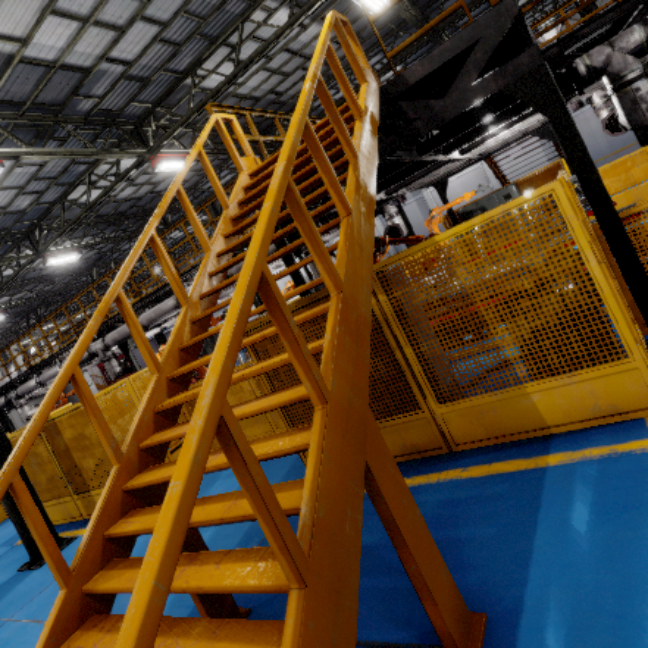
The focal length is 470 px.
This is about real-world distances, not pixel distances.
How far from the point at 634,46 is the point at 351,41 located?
4.74 m

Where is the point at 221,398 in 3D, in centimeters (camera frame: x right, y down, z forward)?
(-45, 32, 200)

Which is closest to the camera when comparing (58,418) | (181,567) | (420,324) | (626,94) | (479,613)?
(181,567)

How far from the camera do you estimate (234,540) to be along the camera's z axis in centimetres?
570

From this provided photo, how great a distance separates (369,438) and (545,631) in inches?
58.3

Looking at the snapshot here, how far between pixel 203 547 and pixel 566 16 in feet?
32.0

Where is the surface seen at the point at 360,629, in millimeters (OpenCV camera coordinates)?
(240, 2195, 3530)

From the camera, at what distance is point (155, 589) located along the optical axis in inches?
59.1

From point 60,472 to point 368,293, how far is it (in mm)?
8787

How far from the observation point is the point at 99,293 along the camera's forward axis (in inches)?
1504

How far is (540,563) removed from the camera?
3.44 m

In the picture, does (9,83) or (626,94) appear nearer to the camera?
(626,94)

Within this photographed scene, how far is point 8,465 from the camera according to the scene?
306cm

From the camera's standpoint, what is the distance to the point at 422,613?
344cm

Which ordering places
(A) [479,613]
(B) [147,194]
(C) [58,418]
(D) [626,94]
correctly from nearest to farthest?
(A) [479,613], (D) [626,94], (C) [58,418], (B) [147,194]

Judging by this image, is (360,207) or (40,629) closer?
(360,207)

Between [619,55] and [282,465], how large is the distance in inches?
326

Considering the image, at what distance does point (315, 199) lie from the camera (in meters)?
4.91

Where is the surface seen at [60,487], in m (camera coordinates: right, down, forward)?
(-5.59, 3.43, 9.56)

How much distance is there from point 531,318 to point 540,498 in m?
1.61

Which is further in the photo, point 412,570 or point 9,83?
point 9,83

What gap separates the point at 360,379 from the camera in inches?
120

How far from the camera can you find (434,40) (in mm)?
16833
